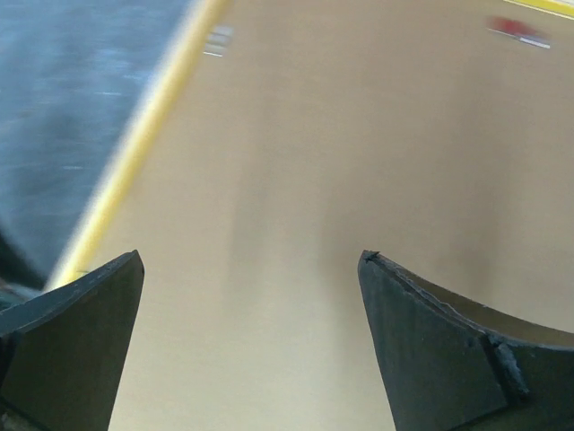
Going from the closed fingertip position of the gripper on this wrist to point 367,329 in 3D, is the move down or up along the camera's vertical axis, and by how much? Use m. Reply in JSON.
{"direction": "down", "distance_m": 0.048}

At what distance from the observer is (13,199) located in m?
0.376

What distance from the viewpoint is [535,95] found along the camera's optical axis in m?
0.204

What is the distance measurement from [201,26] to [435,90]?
0.597 feet

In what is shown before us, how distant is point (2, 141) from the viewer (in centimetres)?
39.5

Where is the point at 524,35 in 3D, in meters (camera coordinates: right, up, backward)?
(0.121, 0.092, -0.209)

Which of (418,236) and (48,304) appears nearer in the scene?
(48,304)

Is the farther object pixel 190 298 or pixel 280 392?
pixel 190 298

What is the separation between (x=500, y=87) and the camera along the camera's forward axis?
0.211 metres

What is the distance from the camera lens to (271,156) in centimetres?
26.0

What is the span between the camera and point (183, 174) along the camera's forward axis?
288mm

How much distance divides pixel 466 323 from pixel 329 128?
18.1 centimetres

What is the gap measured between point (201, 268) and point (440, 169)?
167 mm

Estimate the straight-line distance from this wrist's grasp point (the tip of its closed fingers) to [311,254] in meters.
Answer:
0.098

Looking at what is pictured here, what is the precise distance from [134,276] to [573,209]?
200mm

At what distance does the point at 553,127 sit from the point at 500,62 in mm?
43

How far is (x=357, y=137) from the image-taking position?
0.782 ft

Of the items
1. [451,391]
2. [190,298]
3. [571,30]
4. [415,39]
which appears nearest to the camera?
[451,391]

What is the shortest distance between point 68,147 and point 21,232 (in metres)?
0.101

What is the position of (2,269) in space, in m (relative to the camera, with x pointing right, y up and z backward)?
(-0.229, -0.044, -0.291)

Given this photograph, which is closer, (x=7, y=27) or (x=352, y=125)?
(x=352, y=125)

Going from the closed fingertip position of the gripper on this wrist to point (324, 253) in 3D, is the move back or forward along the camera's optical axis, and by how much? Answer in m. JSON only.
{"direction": "forward", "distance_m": 0.090}

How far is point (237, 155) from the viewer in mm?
271

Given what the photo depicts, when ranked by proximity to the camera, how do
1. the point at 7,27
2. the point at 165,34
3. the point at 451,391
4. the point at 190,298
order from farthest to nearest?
the point at 7,27 > the point at 165,34 > the point at 190,298 > the point at 451,391

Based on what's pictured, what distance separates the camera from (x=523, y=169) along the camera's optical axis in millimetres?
203

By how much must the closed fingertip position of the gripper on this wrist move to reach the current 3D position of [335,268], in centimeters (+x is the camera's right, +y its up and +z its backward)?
(4.3, -1.5, -8.6)

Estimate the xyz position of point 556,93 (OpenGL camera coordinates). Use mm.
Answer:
(131, 60, -201)
